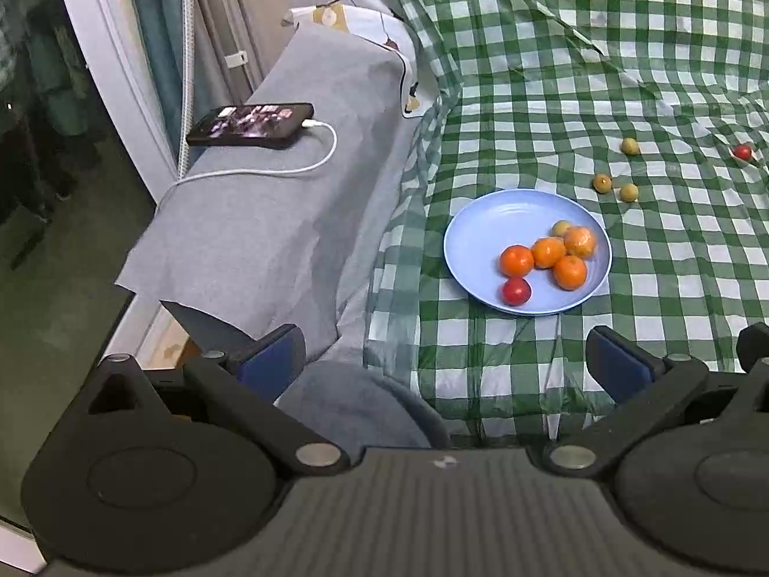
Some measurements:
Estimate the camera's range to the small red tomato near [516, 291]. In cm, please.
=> 45.3 centimetres
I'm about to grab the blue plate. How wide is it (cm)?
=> 19.7 centimetres
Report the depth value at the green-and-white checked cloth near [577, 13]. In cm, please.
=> 72.9 centimetres
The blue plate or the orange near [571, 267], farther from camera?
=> the blue plate
